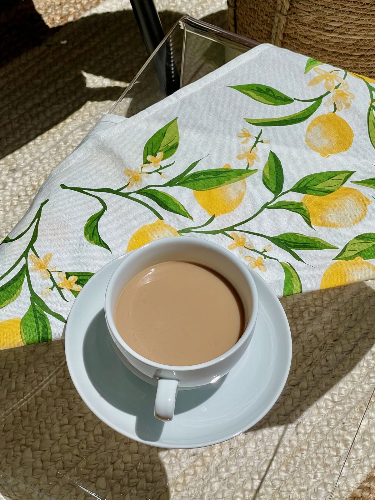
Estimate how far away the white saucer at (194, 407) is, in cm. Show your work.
Edges: (64, 349), (292, 349)
Real size ≈ 19.2 cm
Size in the image = 292 - 64 = 228 px
Focal length ≈ 460 px
Depth = focal length * real size / size in the image = 460 * 19.2 / 228 = 38.7 cm
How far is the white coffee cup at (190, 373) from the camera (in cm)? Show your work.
Edges: (143, 245), (219, 378)
Real size ≈ 11.6 cm
Size in the image = sqrt((219 - 143)^2 + (378 - 245)^2) = 153 px
Depth = focal length * real size / size in the image = 460 * 11.6 / 153 = 34.9 cm
